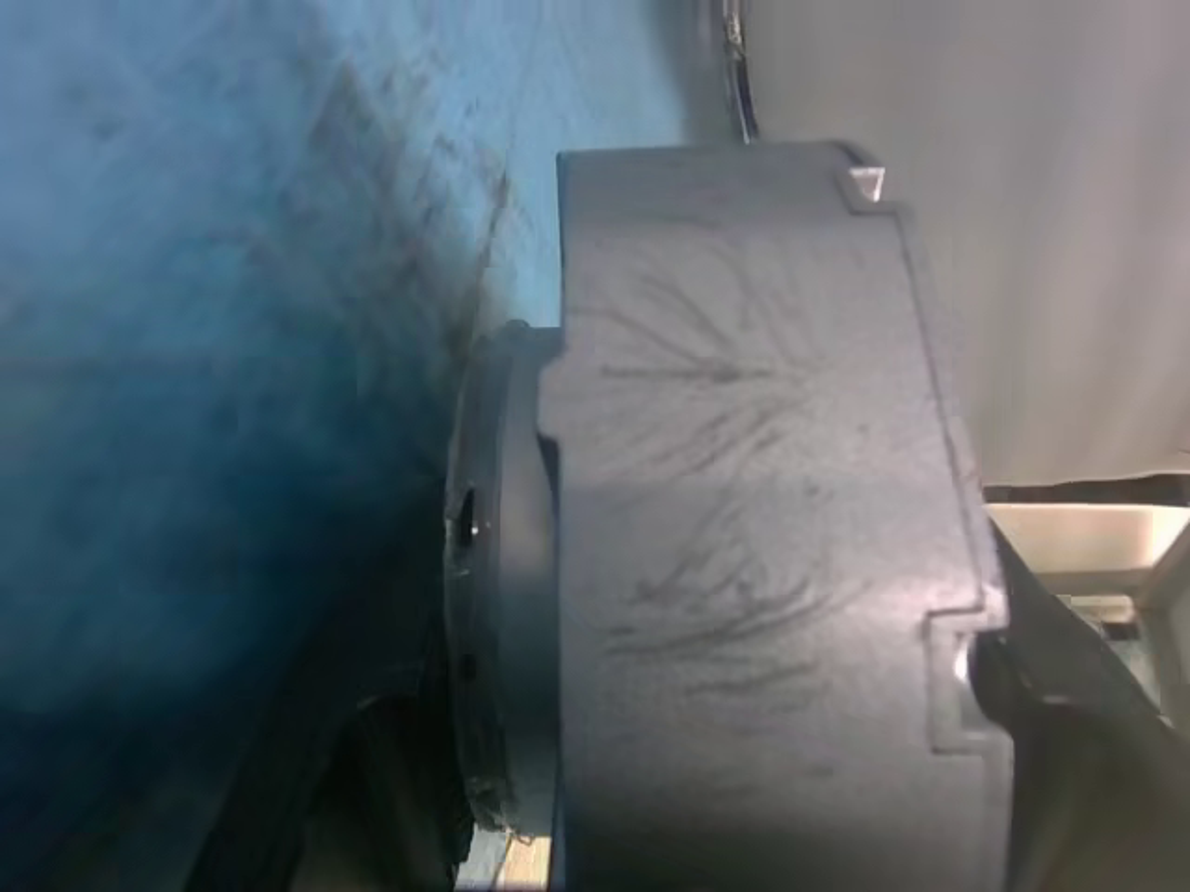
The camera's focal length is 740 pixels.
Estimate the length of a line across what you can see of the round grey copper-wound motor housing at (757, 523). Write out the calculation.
Actual size ≈ 4.9 cm
Edges: (448, 536), (983, 514)
Size in the image = √((983 - 448)² + (536 - 514)²) = 535 px
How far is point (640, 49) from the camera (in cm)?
27.5
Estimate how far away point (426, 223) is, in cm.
11.4
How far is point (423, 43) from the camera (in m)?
0.119
